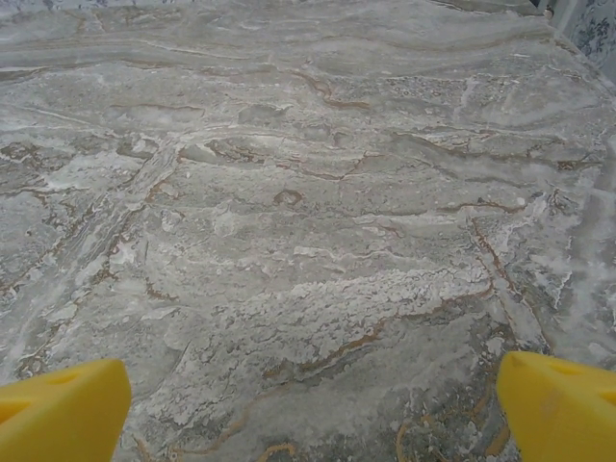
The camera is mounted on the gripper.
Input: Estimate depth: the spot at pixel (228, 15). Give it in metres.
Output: Maybe 0.341 metres.
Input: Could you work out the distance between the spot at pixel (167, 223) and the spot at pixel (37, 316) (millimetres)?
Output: Straight line: 70 millimetres.
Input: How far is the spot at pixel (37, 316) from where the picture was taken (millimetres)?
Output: The spot at pixel (37, 316) sits about 165 millimetres away.
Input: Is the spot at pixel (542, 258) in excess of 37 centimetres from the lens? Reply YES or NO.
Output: NO
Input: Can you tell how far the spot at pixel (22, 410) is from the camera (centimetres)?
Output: 6.9 centimetres from the camera.
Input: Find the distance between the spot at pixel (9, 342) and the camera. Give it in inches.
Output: Its depth is about 6.2 inches.
